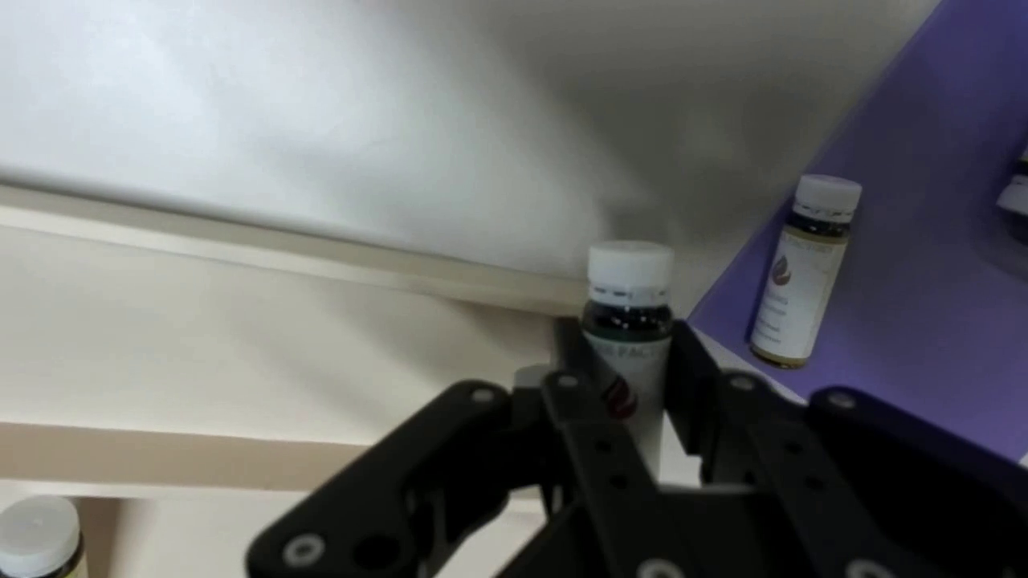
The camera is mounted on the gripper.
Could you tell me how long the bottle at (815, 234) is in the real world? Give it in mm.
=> Approx. 76 mm
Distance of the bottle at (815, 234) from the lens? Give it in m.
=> Approx. 0.222 m
